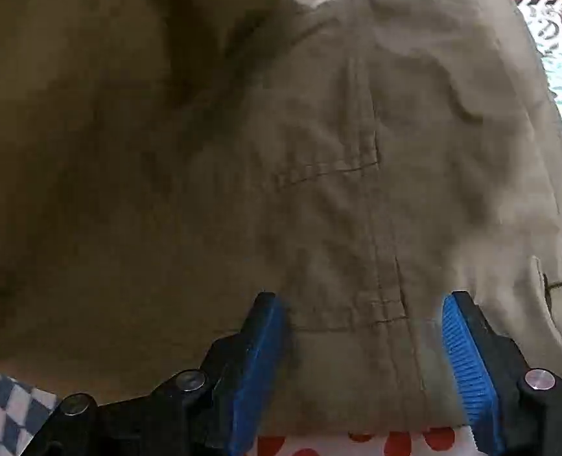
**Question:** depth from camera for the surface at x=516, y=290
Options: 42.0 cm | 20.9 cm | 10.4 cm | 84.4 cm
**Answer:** 10.4 cm

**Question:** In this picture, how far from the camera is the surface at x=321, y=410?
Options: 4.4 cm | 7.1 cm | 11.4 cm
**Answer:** 11.4 cm

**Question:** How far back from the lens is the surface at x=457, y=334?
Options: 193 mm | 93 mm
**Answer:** 93 mm

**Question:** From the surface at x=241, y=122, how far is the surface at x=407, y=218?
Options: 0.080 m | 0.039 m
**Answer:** 0.080 m

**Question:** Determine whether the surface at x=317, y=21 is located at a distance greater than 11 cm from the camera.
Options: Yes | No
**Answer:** Yes

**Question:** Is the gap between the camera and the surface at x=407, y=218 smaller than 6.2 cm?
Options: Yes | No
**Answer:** No

